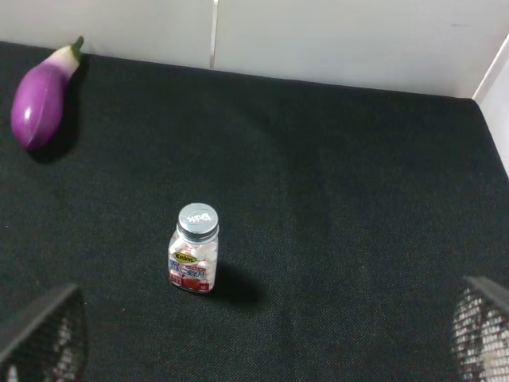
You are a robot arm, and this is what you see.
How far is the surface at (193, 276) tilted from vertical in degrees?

1

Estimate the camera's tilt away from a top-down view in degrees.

44

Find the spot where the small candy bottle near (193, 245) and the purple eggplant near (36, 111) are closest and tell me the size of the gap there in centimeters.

20

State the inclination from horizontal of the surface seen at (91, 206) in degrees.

0

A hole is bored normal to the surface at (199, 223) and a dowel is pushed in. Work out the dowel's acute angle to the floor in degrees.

87

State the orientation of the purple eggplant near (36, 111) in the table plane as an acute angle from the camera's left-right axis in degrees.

85

